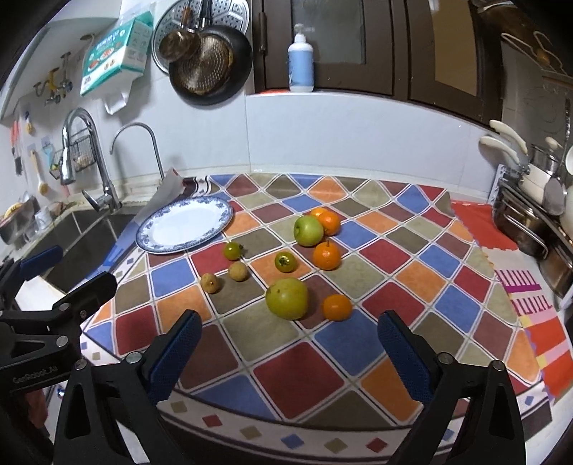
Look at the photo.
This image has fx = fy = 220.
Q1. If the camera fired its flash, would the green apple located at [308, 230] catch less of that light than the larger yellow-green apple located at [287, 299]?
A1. yes

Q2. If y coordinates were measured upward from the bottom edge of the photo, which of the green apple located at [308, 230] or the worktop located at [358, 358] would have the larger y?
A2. the green apple

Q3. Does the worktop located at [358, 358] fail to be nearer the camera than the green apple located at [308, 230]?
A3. no

